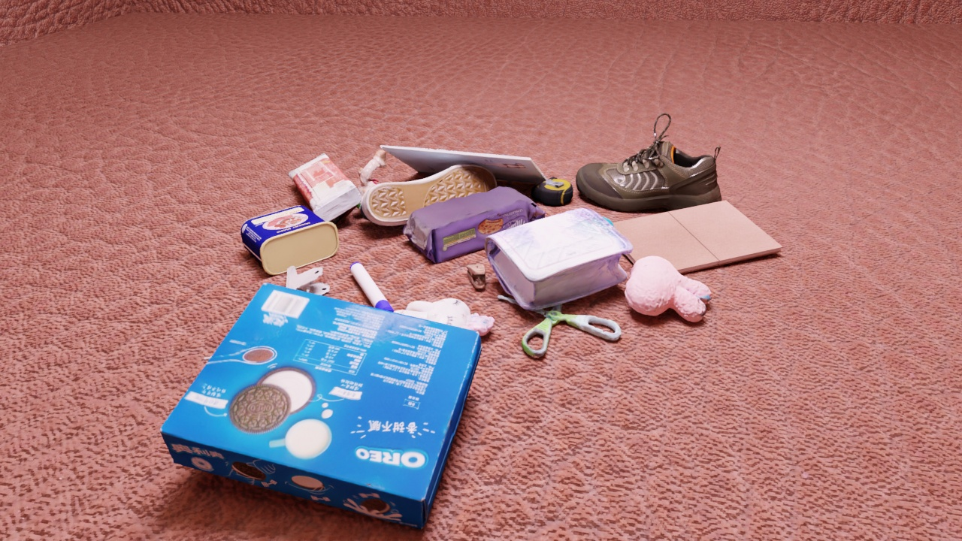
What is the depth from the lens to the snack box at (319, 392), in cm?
64.7
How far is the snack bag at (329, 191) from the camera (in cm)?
115.0
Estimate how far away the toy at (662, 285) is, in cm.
86.1
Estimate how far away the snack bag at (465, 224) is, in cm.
103.9
